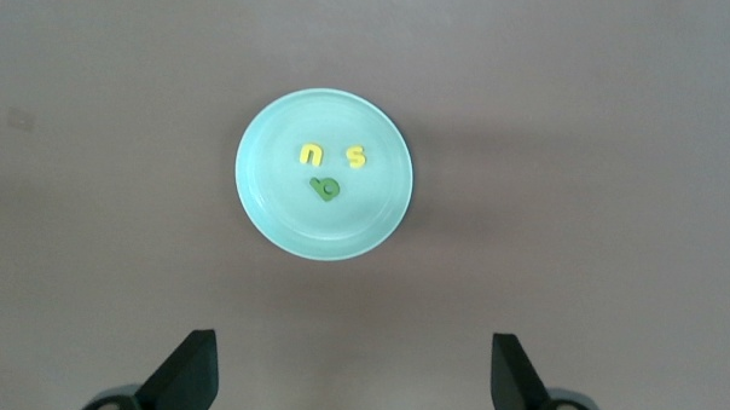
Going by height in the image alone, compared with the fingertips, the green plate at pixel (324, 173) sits higher.
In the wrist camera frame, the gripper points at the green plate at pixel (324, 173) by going up.
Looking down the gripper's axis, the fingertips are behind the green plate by 38.4 centimeters.
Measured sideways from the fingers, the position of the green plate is 6.1 centimeters to the left.
